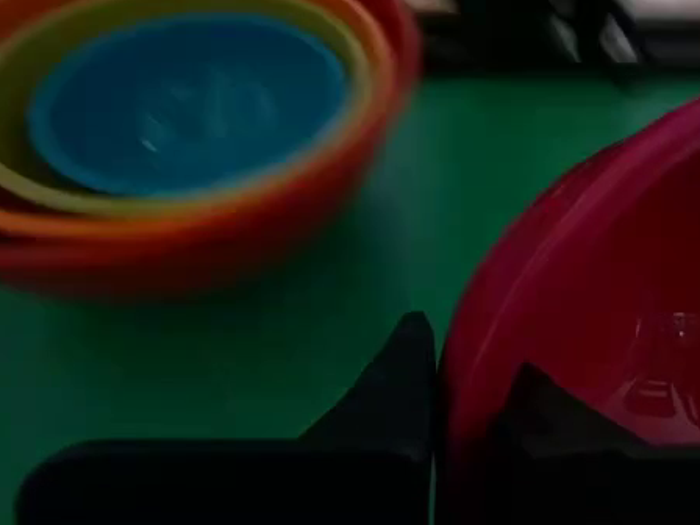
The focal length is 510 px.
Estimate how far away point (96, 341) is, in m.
0.26
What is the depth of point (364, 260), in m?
0.29
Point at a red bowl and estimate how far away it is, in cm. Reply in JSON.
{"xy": [186, 261], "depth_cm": 18.0}
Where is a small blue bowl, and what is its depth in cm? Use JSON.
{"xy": [178, 105], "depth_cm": 26.9}
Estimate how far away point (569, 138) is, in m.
0.35
